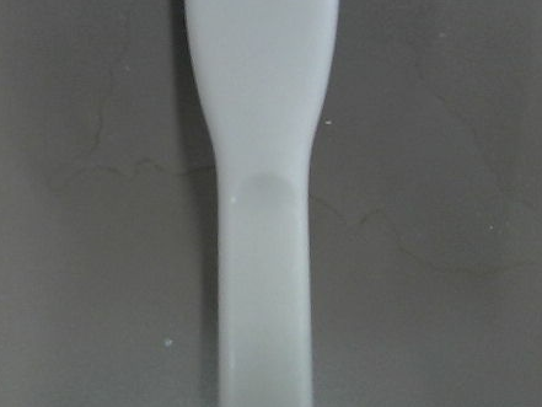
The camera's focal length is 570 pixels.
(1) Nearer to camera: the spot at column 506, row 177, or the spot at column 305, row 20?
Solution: The spot at column 305, row 20.
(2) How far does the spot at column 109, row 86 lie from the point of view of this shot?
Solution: Approximately 18.9 cm.
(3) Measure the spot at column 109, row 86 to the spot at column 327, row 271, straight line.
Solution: Approximately 10.2 cm.
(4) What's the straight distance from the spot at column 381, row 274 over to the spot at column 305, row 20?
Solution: Approximately 11.3 cm.
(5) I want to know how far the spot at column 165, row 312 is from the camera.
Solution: Approximately 21.0 cm.
